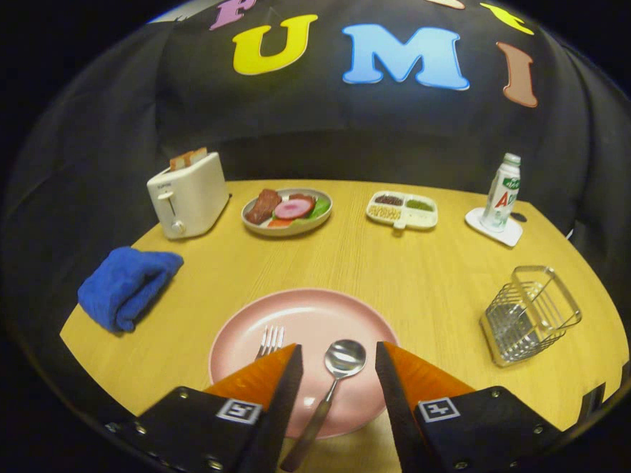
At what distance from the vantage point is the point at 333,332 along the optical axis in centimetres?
25.3

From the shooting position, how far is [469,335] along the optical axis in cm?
22.5

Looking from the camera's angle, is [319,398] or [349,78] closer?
[319,398]

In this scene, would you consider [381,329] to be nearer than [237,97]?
Yes

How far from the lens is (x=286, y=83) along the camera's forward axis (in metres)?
0.501

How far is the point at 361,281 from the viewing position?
0.331m

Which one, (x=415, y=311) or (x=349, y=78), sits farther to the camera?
(x=349, y=78)

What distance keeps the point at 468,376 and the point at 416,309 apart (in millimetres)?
128

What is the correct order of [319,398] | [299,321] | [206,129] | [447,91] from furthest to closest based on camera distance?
1. [206,129]
2. [447,91]
3. [299,321]
4. [319,398]

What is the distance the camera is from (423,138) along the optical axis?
1.821 feet

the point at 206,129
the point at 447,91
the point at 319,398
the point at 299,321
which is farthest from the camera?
the point at 206,129

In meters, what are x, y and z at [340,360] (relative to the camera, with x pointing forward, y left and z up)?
(0.216, -0.023, -0.151)

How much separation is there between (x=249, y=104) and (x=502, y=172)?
26.47 inches

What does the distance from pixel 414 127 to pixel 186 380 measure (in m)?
0.775

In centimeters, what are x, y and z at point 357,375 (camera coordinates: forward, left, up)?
(20.5, -4.1, -16.9)

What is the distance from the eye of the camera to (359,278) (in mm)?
338

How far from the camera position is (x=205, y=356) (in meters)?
0.238

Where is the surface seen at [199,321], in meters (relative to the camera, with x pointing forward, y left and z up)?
(0.288, 0.171, -0.135)

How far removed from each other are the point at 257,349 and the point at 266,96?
26.46 inches

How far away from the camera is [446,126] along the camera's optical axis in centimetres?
50.7

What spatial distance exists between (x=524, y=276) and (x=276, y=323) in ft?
1.162

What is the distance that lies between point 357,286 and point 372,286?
0.071 ft

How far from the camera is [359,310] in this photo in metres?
0.263
